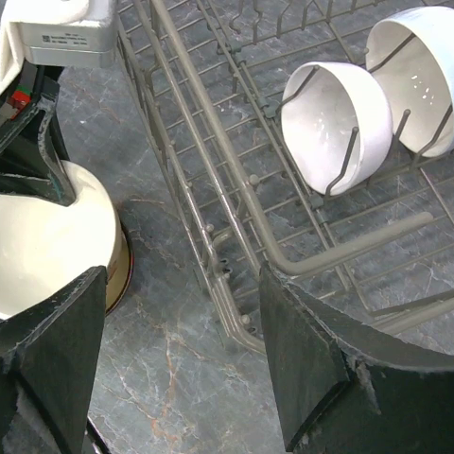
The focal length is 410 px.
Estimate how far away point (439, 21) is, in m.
0.292
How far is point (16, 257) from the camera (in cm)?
31.1
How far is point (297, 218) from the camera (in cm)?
40.0
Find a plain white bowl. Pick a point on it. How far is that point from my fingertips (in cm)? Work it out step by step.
Where the fingertips would meet: pixel (181, 274), depth ≈ 15.0 cm
Plain white bowl: pixel (340, 103), depth ≈ 33.8 cm
Ahead = object depth - fingertip depth = 33.8 - 15.0 = 18.8 cm
Right of the fingertips ≈ 12.9 cm
Down from the fingertips ≈ -12.0 cm
Distance = √(ahead² + right² + down²) = √(18.8² + 12.9² + (-12.0)²) = 25.8 cm
